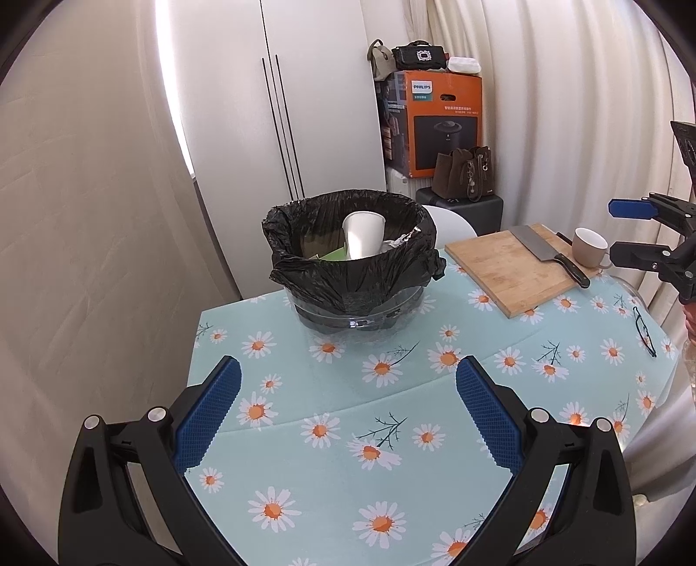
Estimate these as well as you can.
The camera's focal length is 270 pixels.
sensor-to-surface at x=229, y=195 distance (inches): 49.5
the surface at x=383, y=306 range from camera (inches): 13.8
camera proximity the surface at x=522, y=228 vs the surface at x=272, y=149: surface at x=522, y=228
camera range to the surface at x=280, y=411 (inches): 13.9
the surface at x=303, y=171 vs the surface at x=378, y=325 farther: surface at x=303, y=171
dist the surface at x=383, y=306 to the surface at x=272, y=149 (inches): 45.9
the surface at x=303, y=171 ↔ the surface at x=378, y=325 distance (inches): 45.0
